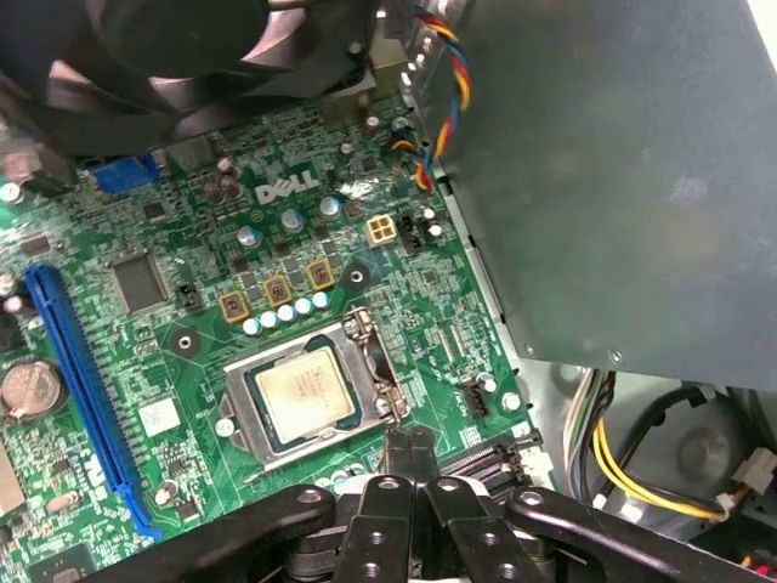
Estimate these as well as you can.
Is the chip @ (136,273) narrow enough for gripper fingers that max out at 3 cm? (yes/no) -> Yes.
Is it left or right that the chip needs to move in order to be horizontally centred in the image? -> Right.
With respect to the chip @ (136,273), what is the relative position of the green motherboard @ (165,284) along the camera's left/right, up/down and forward/back axes? Report lengths in centimetres. -> 1 cm right, 0 cm down, 0 cm forward.
